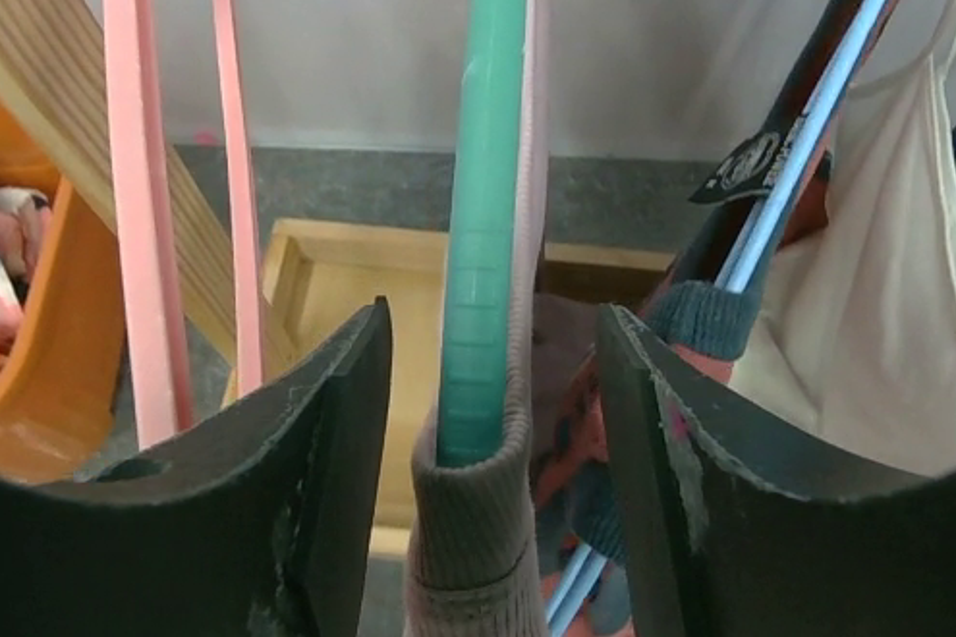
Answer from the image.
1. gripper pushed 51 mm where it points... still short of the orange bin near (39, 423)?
Yep
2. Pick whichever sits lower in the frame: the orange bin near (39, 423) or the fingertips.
The orange bin near (39, 423)
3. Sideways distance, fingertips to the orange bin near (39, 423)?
28.9 cm to the left
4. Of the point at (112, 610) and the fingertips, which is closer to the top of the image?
The fingertips
